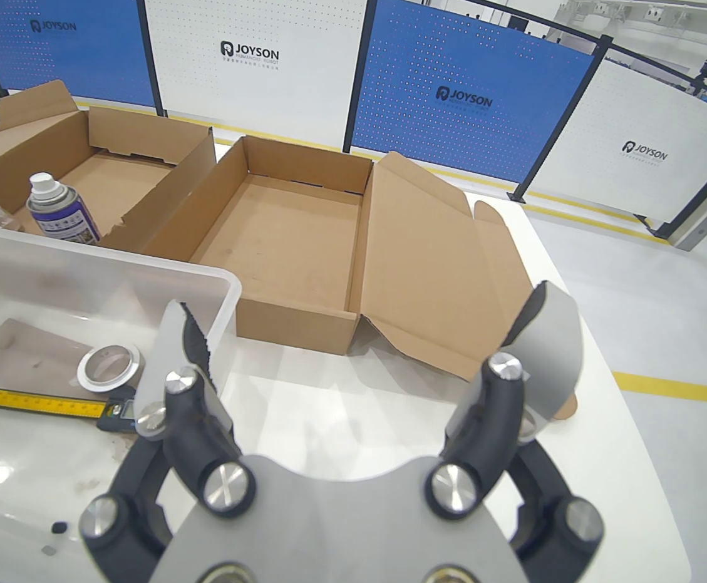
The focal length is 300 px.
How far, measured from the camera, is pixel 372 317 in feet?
0.884

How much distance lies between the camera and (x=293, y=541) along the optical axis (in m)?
0.052

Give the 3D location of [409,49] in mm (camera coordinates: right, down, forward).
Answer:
(364, -1564, 1853)

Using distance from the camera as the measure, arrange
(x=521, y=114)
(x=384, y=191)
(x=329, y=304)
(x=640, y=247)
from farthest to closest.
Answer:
(x=640, y=247) > (x=521, y=114) > (x=384, y=191) > (x=329, y=304)

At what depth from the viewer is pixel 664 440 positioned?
3.902 feet

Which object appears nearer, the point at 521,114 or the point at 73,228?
the point at 73,228

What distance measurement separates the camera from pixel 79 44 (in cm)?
188.9

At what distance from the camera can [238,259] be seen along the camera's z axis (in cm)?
37.2

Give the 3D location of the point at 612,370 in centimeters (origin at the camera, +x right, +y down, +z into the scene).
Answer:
(123.7, 37.7, 140.2)

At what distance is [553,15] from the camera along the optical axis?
2.250 meters

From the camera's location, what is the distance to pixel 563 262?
1.934 m

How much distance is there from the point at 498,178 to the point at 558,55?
874 mm

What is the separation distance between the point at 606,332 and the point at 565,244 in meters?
0.766

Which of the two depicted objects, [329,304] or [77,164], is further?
[77,164]

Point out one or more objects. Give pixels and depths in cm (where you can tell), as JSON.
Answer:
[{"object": "brown sheet", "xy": [14, 342]}, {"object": "bin", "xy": [223, 288], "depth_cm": 23.7}, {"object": "spray can", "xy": [58, 210], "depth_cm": 25.0}]

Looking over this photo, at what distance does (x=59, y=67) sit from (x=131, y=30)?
77.7cm

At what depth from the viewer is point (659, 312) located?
1.759 meters

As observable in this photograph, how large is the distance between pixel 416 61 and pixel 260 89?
110.8 centimetres
